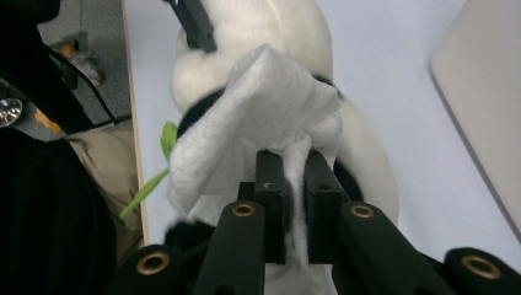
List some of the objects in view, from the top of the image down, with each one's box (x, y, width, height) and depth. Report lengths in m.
1. panda plush toy: [168, 0, 231, 295]; 0.100 m
2. clear plastic bottle: [60, 44, 43, 43]; 1.060 m
3. round metal object: [0, 98, 22, 30]; 1.089 m
4. round metal object: [232, 204, 24, 14]; 0.087 m
5. round metal object: [350, 205, 25, 14]; 0.085 m
6. round metal object: [136, 251, 34, 24]; 0.066 m
7. round metal object: [461, 254, 40, 25]; 0.063 m

